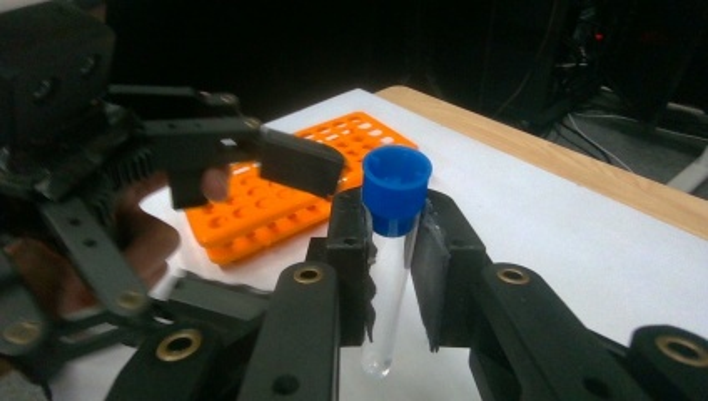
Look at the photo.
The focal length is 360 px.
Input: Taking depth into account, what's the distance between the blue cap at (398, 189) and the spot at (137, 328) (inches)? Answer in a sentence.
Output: The vector from the blue cap at (398, 189) to the spot at (137, 328) has a length of 3.3 inches.
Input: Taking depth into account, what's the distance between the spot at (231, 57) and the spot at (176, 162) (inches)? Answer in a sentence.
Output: The vector from the spot at (231, 57) to the spot at (176, 162) has a length of 41.1 inches.
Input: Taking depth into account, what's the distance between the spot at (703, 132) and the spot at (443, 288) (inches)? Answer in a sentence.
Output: The vector from the spot at (703, 132) to the spot at (443, 288) has a length of 85.8 inches.
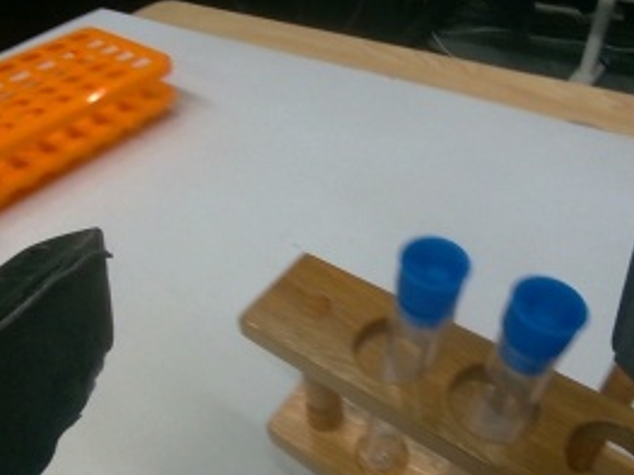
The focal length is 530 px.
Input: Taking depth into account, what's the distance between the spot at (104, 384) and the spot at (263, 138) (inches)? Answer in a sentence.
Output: The vector from the spot at (104, 384) to the spot at (263, 138) has a length of 8.3 inches.
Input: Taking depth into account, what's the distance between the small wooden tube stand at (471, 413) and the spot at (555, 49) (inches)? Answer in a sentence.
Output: The vector from the small wooden tube stand at (471, 413) to the spot at (555, 49) has a length of 78.2 inches.
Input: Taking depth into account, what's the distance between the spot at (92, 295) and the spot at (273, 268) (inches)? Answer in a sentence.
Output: The vector from the spot at (92, 295) to the spot at (273, 268) has a length of 8.7 inches.
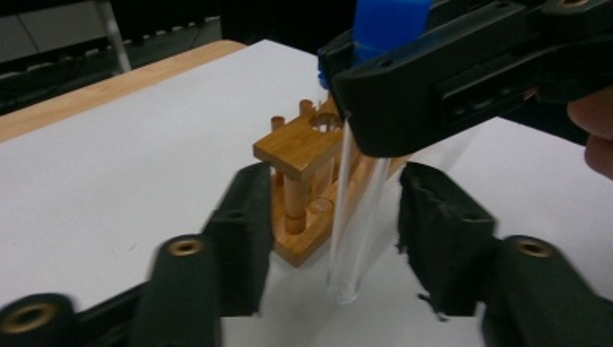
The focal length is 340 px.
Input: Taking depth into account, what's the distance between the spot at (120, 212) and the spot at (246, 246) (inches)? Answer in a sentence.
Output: The vector from the spot at (120, 212) to the spot at (246, 246) has a length of 8.9 inches.
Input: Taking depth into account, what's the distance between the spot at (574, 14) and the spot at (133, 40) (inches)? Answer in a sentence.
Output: The vector from the spot at (574, 14) to the spot at (133, 40) has a length of 95.6 inches.
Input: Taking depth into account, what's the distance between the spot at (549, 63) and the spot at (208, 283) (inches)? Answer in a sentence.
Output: The vector from the spot at (549, 63) to the spot at (208, 283) has a length of 3.4 inches.
